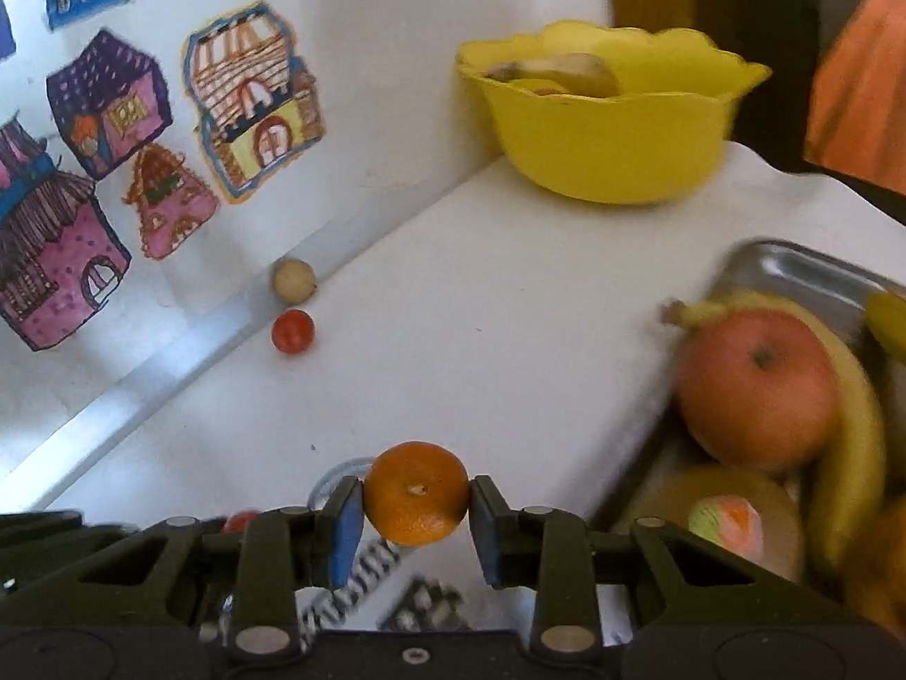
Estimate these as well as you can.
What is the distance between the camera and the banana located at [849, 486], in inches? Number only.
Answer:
5.6
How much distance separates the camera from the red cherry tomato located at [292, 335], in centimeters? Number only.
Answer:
28.9
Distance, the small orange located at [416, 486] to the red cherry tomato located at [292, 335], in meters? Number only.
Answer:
0.177
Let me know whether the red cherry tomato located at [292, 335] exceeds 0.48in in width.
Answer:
yes
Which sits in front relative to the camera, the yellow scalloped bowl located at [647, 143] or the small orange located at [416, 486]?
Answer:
small orange
